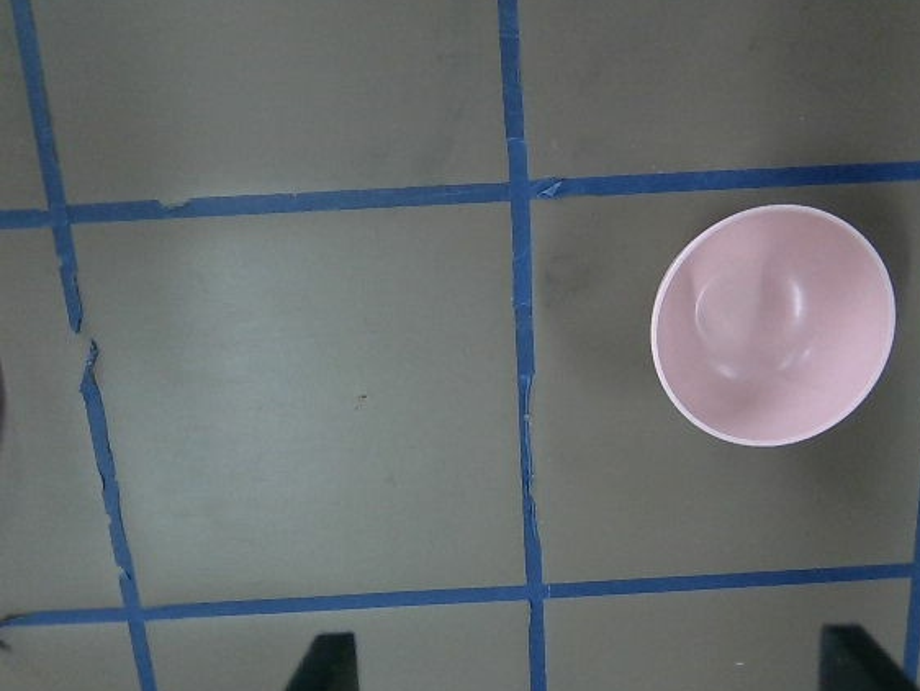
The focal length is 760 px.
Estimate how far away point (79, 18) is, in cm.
37.4
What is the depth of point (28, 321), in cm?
41.1
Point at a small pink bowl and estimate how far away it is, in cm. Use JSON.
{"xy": [773, 320], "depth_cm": 41.9}
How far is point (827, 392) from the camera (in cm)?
39.8
